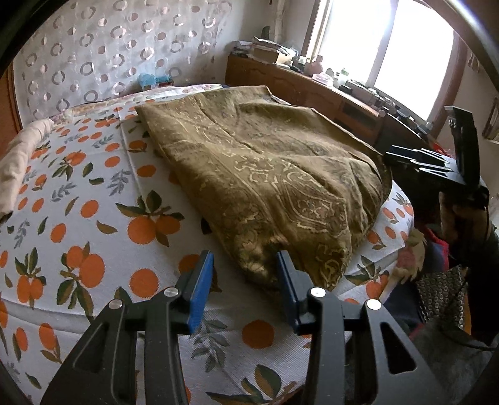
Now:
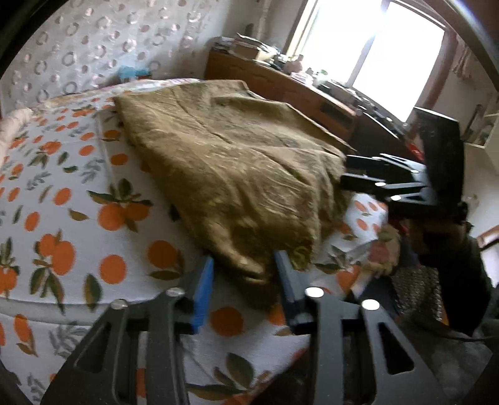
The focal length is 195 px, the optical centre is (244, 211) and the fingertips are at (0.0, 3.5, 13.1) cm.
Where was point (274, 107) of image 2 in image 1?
[299, 112]
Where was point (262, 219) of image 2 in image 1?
[293, 235]
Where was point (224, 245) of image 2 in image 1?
[256, 262]
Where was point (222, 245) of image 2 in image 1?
[254, 262]
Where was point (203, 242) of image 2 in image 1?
[235, 260]
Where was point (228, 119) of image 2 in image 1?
[255, 127]
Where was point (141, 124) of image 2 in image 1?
[167, 134]
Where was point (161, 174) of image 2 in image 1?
[190, 187]
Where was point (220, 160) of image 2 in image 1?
[250, 173]
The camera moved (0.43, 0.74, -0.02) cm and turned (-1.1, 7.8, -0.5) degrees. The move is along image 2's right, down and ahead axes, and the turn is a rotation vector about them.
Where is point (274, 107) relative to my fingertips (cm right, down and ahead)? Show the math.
Match in image 1: (299, 112)
Lens distortion: too large to triangulate
Estimated depth ≈ 29.0 cm
Right of the camera ≈ 5.0 cm
Down from the camera ≈ -17.5 cm
From the fingertips = (right, down, depth) − fingertips = (5.0, -17.5, 29.0) − (0.0, 3.5, 13.1) = (5.0, -21.0, 15.9) cm
Is that point where the fingertips would close? no
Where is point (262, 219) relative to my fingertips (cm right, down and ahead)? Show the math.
Match in image 1: (293, 235)
Lens distortion: too large to triangulate
Estimated depth ≈ 12.1 cm
Right of the camera = (x − centre x) × depth ÷ focal length = (262 − 244) × 12.1 ÷ 195 = 1.1 cm
Down from the camera = (y − centre y) × depth ÷ focal length = (219 − 211) × 12.1 ÷ 195 = 0.5 cm
From the fingertips = (right, down, depth) − fingertips = (1.1, 0.5, 12.1) − (0.0, 3.5, 13.1) = (1.1, -3.0, -1.0) cm
Is that point where the fingertips would close? no
